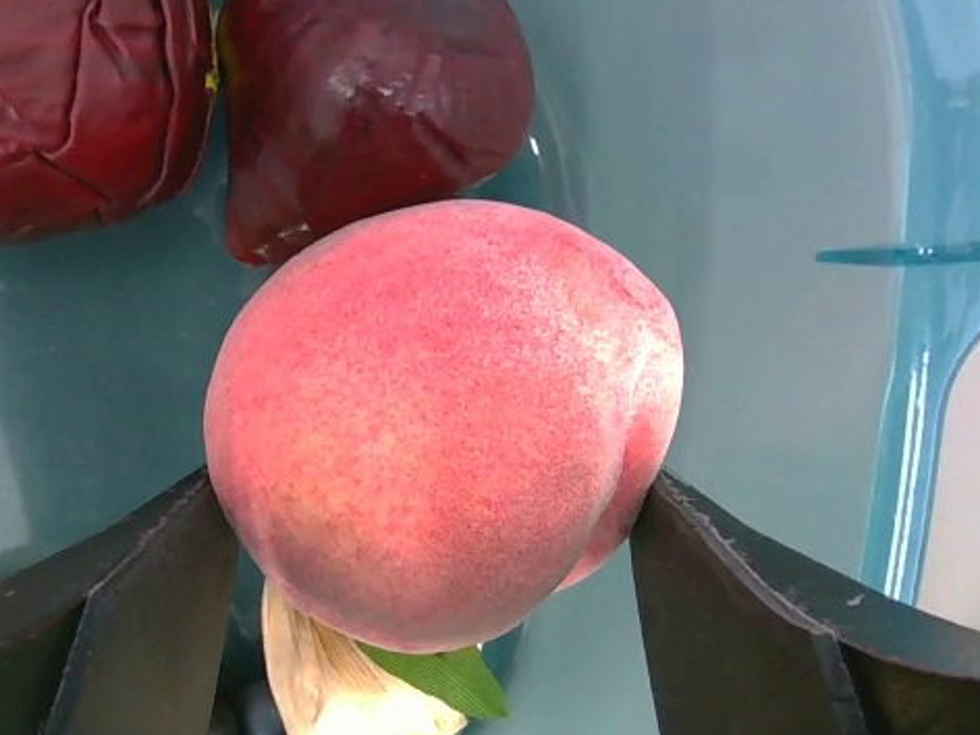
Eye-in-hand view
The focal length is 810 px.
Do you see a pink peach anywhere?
yep
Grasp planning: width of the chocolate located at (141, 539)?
not in frame
